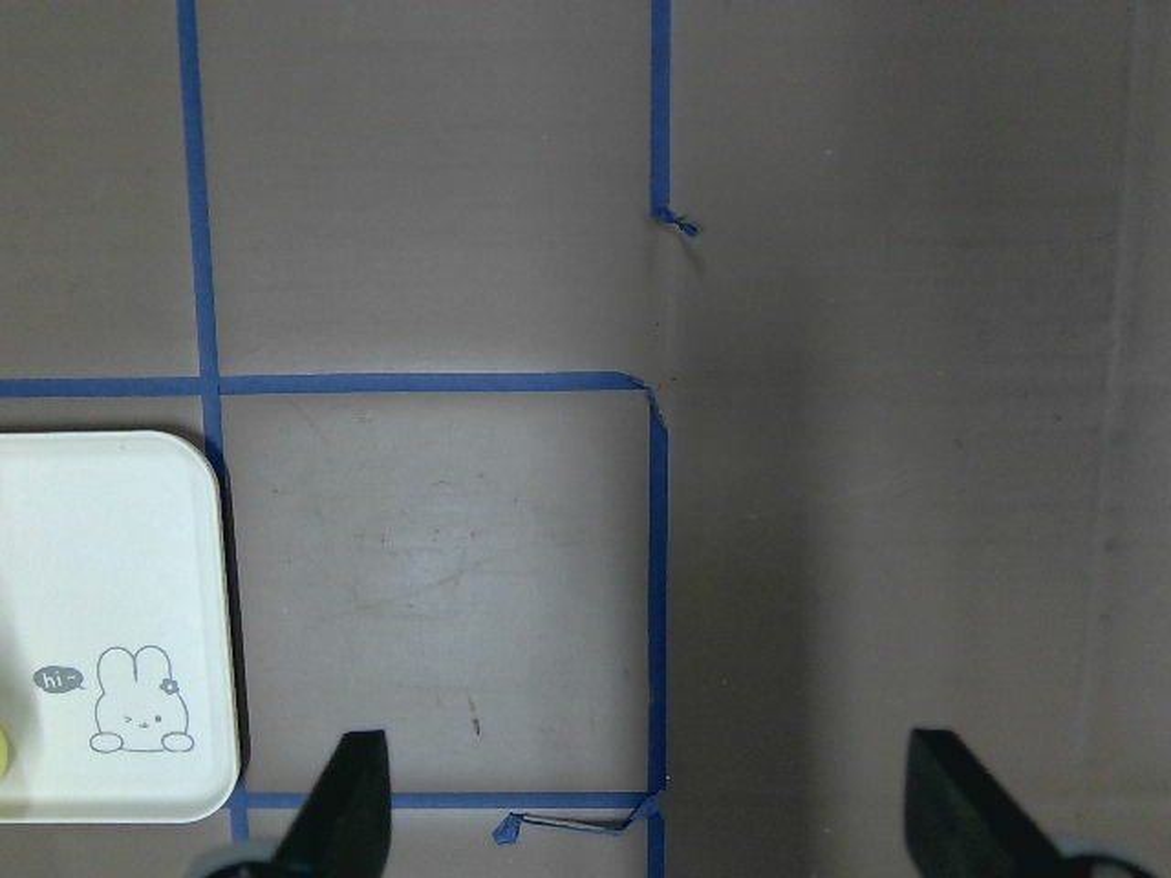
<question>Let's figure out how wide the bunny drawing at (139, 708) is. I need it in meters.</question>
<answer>My estimate is 0.047 meters.</answer>
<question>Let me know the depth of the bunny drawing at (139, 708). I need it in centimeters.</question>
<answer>47.9 centimeters or so.</answer>
